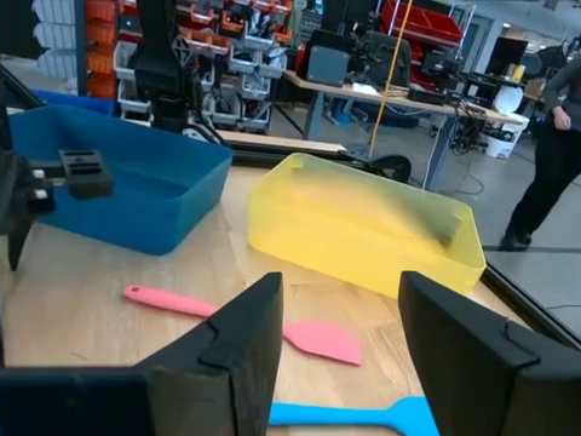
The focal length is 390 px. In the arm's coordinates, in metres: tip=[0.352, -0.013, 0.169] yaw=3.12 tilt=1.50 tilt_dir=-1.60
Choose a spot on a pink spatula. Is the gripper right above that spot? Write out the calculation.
Pink spatula: at (322, 339)
Spot straight below the gripper: below the image
Error right in the image ≈ 0.036 m
Error up in the image ≈ 0.172 m
Image right, in the arm's axes = (cos(yaw), sin(yaw)) = (cos(3.12), sin(3.12)) = (-1.000, 0.022)
Image up, in the arm's axes = (-sin(yaw), cos(yaw)) = (-0.022, -1.000)
Move = error right × image right + error up × image up = 0.036 × (-1.000, 0.022) + 0.172 × (-0.022, -1.000) = (-0.040, -0.171) m
Target = tip + move = (0.352, -0.013) + (-0.040, -0.171) = (0.312, -0.184) m
Distance to move = √((-0.040)² + (-0.171)²) = 0.176 m
Lined up (within 0.02 m)? 0.176 ≥ 0.02, so no
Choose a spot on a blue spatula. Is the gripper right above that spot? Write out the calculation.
Blue spatula: at (406, 417)
Spot straight below the gripper: below the image
Error right in the image ≈ 0.096 m
Error up in the image ≈ 0.104 m
Image right, in the arm's axes = (cos(yaw), sin(yaw)) = (cos(3.12), sin(3.12)) = (-1.000, 0.022)
Image up, in the arm's axes = (-sin(yaw), cos(yaw)) = (-0.022, -1.000)
Move = error right × image right + error up × image up = 0.096 × (-1.000, 0.022) + 0.104 × (-0.022, -1.000) = (-0.098, -0.102) m
Target = tip + move = (0.352, -0.013) + (-0.098, -0.102) = (0.254, -0.115) m
Distance to move = √((-0.098)² + (-0.102)²) = 0.141 m
Lined up (within 0.02 m)? 0.141 ≥ 0.02, so no
